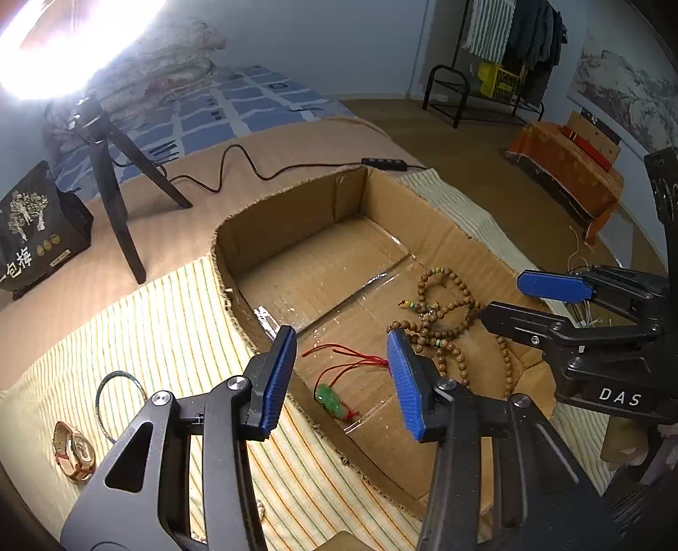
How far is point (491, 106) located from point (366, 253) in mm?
2680

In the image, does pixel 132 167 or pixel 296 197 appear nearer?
pixel 296 197

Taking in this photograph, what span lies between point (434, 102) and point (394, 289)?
2.122m

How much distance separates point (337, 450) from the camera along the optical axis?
0.334 feet

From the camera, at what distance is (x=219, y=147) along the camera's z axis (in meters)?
0.385

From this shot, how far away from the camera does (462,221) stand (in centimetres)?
29.6

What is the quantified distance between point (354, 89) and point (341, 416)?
6.118 feet

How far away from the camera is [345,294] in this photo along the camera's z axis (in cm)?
22.1

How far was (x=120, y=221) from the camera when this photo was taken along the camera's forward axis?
0.193 meters

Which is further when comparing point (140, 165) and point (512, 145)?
point (512, 145)

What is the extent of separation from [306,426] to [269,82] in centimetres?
101.0

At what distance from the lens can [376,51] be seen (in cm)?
129.4

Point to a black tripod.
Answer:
(110, 189)

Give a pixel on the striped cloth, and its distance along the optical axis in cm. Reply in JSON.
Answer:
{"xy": [170, 322], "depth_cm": 19.6}

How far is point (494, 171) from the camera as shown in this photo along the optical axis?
1.108 m

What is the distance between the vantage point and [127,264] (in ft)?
0.764

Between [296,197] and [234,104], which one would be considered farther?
[234,104]

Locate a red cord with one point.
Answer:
[367, 363]

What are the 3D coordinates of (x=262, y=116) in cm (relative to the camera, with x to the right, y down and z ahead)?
(-17.4, -34.4, 50.8)

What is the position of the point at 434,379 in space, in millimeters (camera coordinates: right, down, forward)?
(32, 38, 80)
